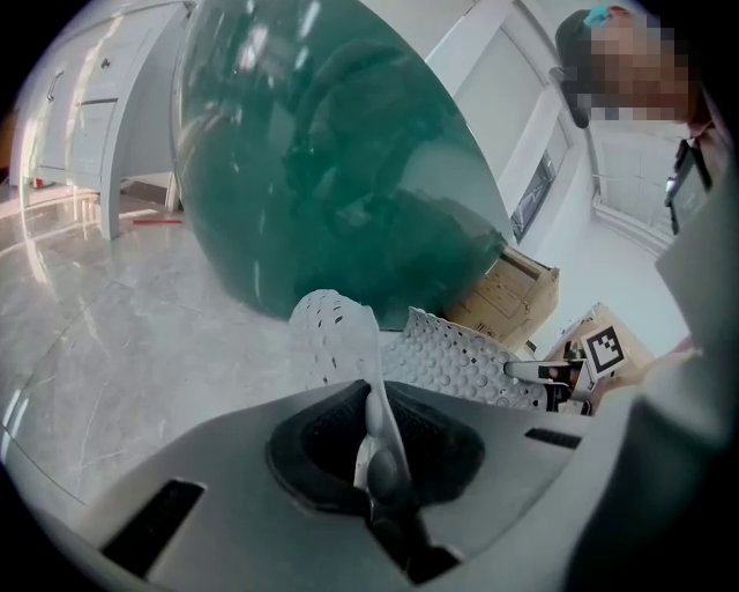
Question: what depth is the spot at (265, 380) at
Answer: 26.8 centimetres.

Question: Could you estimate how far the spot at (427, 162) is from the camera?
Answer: 23.8 centimetres.

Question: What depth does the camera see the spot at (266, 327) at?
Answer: 36.9 centimetres.

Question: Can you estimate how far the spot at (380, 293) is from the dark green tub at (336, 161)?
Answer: 30.8 centimetres.

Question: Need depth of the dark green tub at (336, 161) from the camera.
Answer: 20.6 centimetres.

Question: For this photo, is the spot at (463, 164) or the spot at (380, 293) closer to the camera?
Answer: The spot at (463, 164).

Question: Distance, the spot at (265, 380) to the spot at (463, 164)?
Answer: 53.3 centimetres.

